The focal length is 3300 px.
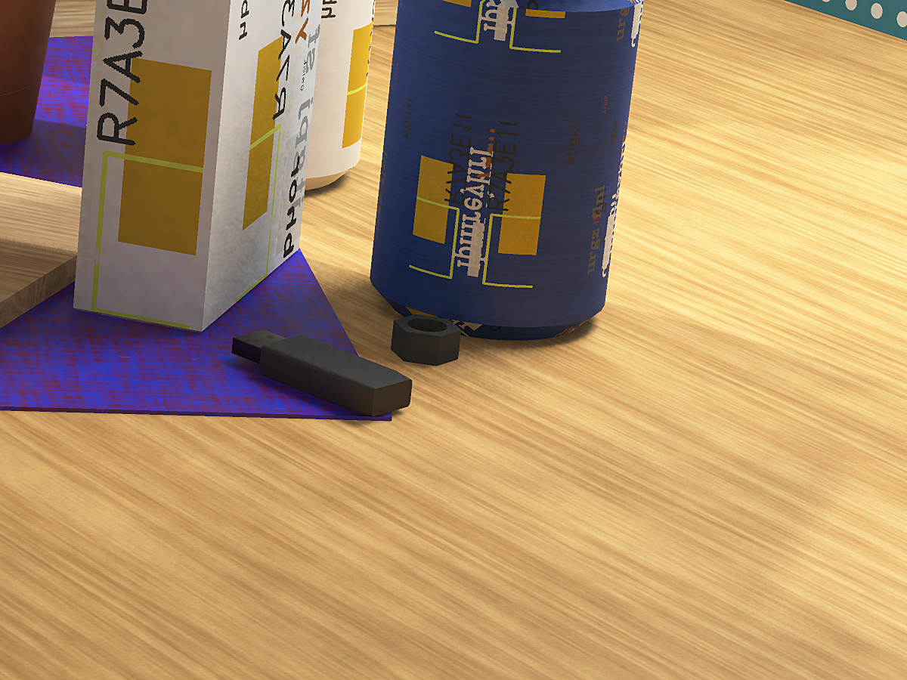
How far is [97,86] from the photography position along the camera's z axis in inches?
34.33

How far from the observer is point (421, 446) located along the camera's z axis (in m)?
0.82

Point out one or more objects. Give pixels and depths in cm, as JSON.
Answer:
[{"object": "USB stick", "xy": [326, 372], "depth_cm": 84.2}]

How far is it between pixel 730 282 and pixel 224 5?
20.5 centimetres

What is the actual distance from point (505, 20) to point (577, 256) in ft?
0.23

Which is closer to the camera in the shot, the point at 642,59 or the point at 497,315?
the point at 497,315

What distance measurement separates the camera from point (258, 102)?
2.945 feet

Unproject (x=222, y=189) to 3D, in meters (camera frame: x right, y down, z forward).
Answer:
(-0.061, -0.040, 0.879)

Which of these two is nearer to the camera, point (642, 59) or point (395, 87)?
point (395, 87)

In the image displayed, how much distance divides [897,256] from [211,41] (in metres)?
0.27

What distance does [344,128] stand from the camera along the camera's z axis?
40.33 inches

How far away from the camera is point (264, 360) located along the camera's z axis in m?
0.85

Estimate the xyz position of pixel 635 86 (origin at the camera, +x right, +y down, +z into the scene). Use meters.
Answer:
(0.067, -0.093, 1.209)

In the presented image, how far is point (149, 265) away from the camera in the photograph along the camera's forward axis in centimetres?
88.3

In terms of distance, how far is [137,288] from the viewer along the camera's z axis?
0.89 metres

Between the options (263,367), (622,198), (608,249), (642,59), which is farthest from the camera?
(642,59)

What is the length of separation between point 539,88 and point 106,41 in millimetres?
116

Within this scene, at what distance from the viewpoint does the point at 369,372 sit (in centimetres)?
84.3
